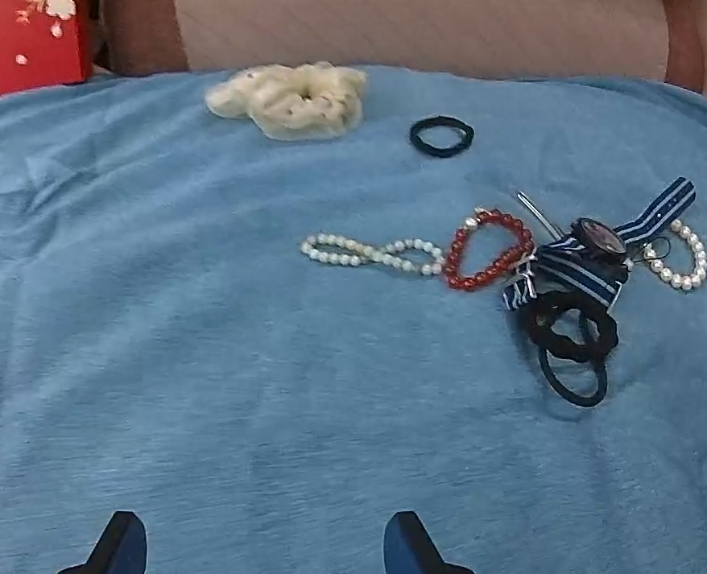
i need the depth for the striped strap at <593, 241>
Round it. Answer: about 29cm
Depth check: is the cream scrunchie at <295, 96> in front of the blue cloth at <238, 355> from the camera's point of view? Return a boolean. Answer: false
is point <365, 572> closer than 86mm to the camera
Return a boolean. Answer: false
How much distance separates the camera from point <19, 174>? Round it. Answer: about 34cm
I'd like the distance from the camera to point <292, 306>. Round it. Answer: about 25cm
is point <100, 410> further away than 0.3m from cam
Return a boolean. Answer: false
